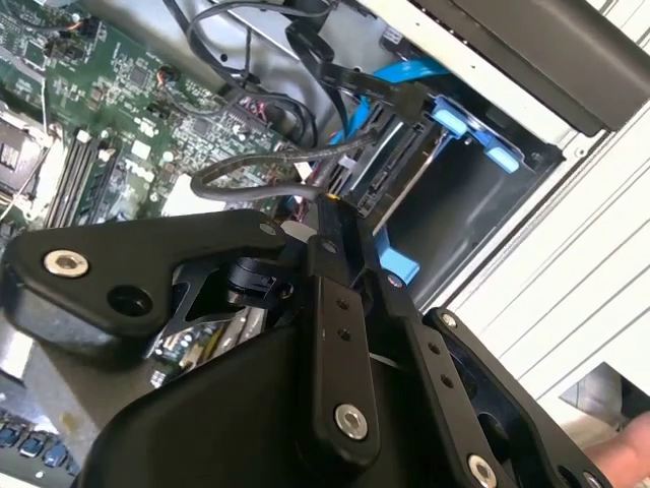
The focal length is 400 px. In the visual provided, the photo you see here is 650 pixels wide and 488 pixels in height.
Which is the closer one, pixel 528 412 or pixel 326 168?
pixel 528 412

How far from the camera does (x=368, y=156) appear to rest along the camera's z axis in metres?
0.223

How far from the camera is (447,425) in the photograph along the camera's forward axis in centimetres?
7.3

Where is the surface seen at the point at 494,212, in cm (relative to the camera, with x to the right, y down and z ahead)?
(9.0, -1.5, 21.1)

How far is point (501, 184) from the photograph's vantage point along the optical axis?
0.720 ft

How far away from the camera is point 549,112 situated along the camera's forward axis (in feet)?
0.548

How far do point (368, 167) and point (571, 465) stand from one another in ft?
0.507

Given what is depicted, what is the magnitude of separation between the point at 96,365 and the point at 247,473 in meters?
0.032

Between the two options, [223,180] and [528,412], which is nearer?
[528,412]

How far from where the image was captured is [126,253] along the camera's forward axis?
0.080 m

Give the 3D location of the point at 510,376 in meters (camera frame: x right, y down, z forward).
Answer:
(0.049, 0.035, 0.105)

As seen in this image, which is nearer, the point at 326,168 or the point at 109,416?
the point at 109,416

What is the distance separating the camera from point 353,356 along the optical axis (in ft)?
0.267

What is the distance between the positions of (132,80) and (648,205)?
44.5 centimetres

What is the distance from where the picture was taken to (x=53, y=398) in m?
0.067

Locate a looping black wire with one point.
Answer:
(255, 190)

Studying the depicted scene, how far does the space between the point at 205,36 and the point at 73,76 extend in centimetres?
11.2

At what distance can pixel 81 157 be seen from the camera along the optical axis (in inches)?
12.90
